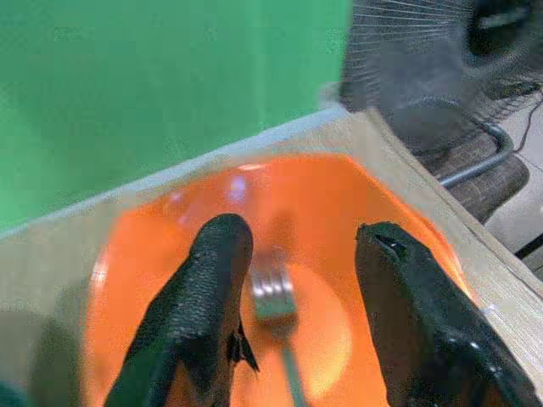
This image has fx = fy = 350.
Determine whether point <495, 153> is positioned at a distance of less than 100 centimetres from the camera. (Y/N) Y
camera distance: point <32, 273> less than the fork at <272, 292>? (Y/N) N
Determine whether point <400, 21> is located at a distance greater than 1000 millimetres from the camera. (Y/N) N
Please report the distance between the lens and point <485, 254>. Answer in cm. Approx. 27.0 centimetres
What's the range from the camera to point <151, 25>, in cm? Approx. 24.4 centimetres
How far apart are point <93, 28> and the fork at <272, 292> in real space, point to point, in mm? Approx. 219 millimetres
